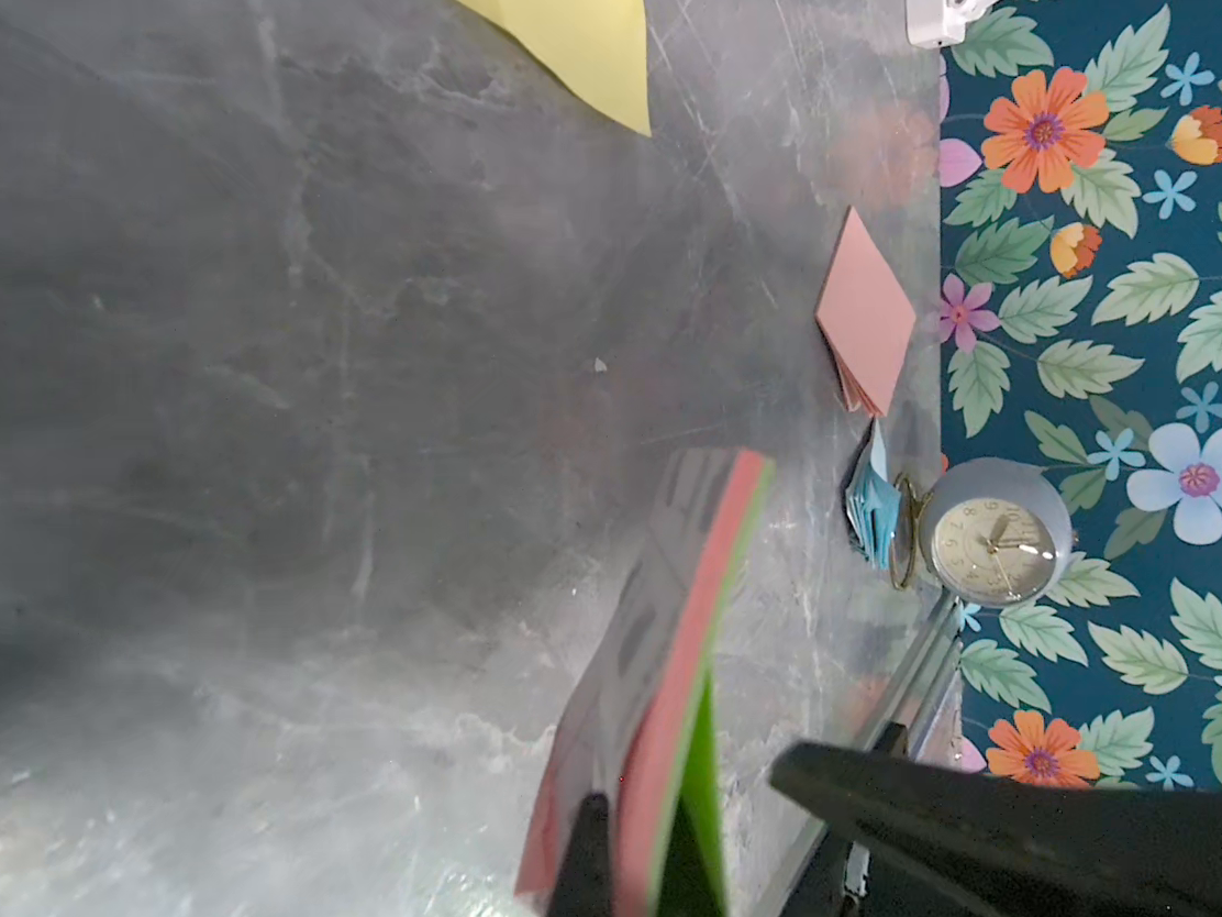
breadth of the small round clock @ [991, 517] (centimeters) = 8.7
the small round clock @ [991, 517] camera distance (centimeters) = 45.7
